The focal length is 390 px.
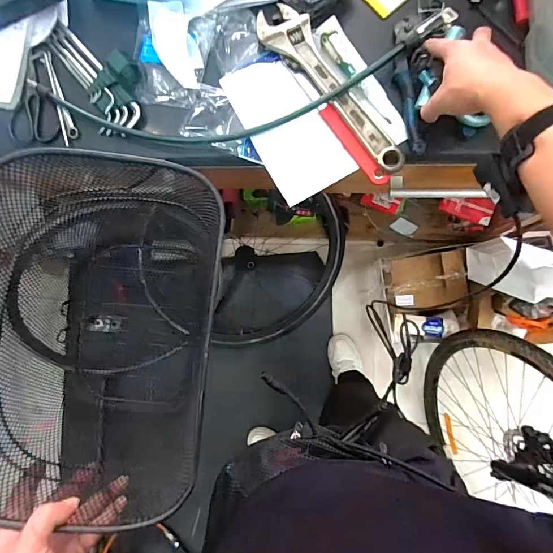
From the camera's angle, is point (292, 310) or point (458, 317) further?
point (292, 310)

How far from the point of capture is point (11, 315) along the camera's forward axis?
437 millimetres

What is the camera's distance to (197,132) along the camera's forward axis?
57.3 centimetres

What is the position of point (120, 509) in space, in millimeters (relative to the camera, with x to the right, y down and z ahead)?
(-154, 229, 383)

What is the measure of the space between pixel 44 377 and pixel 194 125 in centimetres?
40.0

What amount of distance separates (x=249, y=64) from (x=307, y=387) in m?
1.089

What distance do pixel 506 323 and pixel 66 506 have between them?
111.1cm

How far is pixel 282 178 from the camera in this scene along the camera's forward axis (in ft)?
1.788

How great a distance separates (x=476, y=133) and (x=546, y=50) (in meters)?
0.125

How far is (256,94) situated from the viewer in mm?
560

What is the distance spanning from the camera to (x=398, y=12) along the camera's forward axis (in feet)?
1.809

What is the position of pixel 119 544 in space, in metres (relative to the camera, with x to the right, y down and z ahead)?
(-0.590, 1.010, 1.468)

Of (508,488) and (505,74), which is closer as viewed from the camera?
(505,74)

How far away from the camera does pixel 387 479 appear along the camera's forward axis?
32.6 centimetres

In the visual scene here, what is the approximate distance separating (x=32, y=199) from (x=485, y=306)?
3.416ft

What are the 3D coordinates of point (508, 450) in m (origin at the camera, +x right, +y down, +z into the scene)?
(0.607, 0.456, 1.019)

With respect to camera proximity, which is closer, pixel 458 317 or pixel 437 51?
pixel 437 51

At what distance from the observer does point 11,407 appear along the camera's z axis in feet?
1.406

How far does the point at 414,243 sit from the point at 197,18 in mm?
973

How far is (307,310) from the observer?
1.402 m

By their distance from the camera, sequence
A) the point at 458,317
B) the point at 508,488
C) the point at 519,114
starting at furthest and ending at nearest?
1. the point at 458,317
2. the point at 508,488
3. the point at 519,114

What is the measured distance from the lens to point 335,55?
543 mm

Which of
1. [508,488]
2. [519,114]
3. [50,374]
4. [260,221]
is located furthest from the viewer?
[260,221]
